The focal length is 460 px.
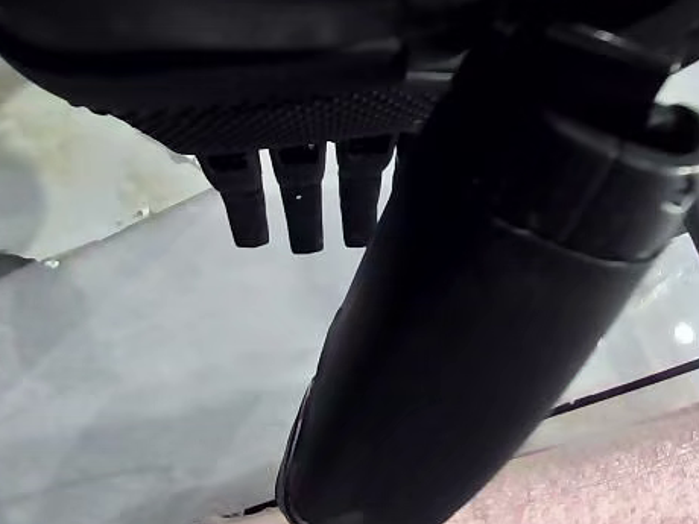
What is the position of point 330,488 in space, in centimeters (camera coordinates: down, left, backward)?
(3.5, 0.3, -6.9)

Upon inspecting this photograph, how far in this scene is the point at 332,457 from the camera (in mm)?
67

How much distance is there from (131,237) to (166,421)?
14.2cm

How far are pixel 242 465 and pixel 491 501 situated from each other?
172mm

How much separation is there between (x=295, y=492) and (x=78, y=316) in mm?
340

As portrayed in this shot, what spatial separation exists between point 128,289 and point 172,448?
0.404ft

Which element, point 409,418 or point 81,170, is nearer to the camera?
point 409,418

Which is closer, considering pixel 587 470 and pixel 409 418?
pixel 409 418

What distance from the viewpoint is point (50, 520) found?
1.056 ft

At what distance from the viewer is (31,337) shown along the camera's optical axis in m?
0.352

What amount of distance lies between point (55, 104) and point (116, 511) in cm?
27.6

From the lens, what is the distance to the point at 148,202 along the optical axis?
33.1 centimetres

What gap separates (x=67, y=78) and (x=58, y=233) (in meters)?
0.320

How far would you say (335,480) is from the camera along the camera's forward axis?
6.8 cm

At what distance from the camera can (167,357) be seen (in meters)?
0.331

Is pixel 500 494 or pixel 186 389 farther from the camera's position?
pixel 186 389

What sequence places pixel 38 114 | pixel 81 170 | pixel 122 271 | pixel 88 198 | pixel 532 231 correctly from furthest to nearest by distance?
pixel 122 271 → pixel 88 198 → pixel 81 170 → pixel 38 114 → pixel 532 231

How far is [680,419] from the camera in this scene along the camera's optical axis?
0.218 meters

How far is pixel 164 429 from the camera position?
1.054 feet

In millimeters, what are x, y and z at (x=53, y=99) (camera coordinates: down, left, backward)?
(-69, 126, -199)

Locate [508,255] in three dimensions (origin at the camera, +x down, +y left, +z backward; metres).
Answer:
(-0.001, -0.017, -0.050)

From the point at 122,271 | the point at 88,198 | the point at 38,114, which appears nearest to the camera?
the point at 38,114

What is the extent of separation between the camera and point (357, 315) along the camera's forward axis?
2.46 inches
